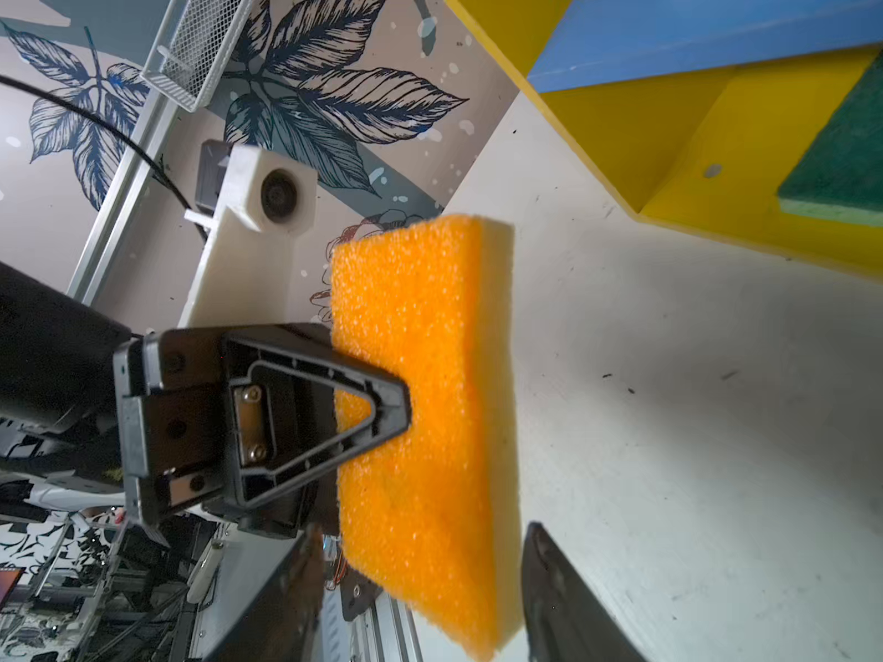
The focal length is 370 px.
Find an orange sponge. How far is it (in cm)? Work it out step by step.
Location: (430, 525)
Endpoints: (420, 224), (430, 621)
Span in the image = sqrt((430 - 420)^2 + (621 - 224)^2) = 397 px
Real span: about 11.5 cm
Depth = focal length * real span / span in the image = 370 * 11.5 / 397 = 10.7 cm
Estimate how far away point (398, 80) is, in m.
0.53
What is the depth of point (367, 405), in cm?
13.3
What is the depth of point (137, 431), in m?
0.13
